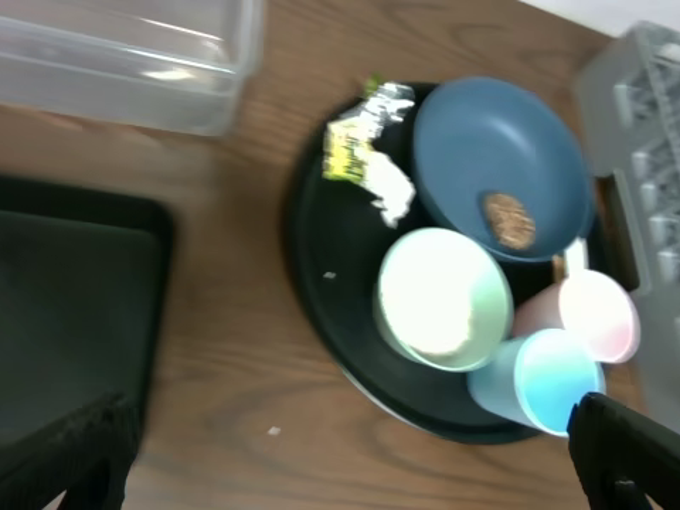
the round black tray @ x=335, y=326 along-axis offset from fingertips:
24.4 cm
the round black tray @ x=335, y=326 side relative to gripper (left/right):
Left
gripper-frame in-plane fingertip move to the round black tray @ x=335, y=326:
Left by 1.8 cm, down by 14.7 cm
